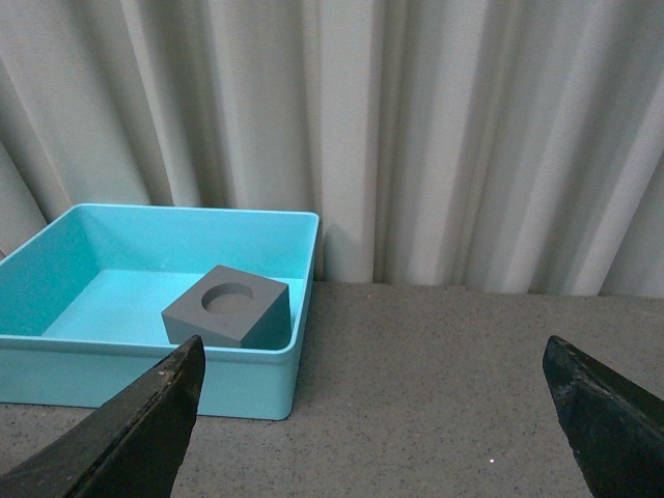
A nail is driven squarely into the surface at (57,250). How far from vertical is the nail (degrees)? 86
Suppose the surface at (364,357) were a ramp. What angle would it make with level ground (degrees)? 0
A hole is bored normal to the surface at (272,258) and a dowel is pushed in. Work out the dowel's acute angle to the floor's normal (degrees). 89
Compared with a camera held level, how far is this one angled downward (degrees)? 31
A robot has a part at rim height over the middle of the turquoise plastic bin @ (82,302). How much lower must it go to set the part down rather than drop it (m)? 0.099
